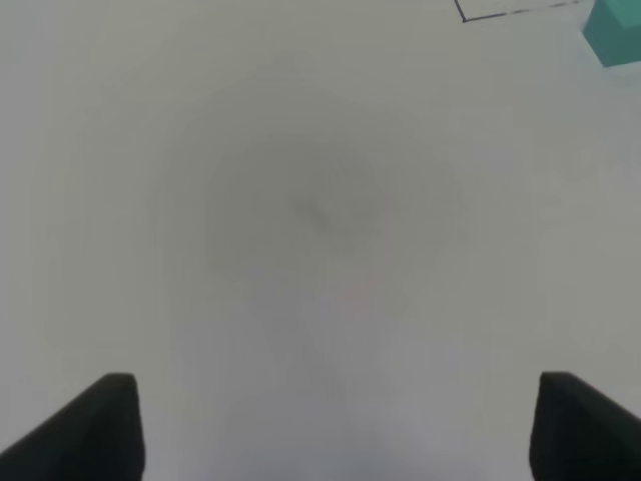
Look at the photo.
### Judge whether the pale counter at pixel (x=322, y=110) lies more than 30 cm away from the camera.
Yes

### What's the depth to the point at (x=114, y=76)?
~48.2 cm

### How much deeper does the point at (x=390, y=86) sit in the image than the point at (x=584, y=288)?
~9.1 cm

### What distance separates the teal-green cube at pixel (x=613, y=33) from the pale counter at pixel (x=322, y=110)?
~21.8 cm

### How much further from the lens than the point at (x=443, y=274) is the teal-green cube at pixel (x=613, y=33)?
~6.5 cm

### Q: distance between the point at (x=456, y=20) and the point at (x=584, y=288)?
~24.3 cm

### which is nearer, the point at (x=456, y=20) or the point at (x=394, y=186)
The point at (x=394, y=186)

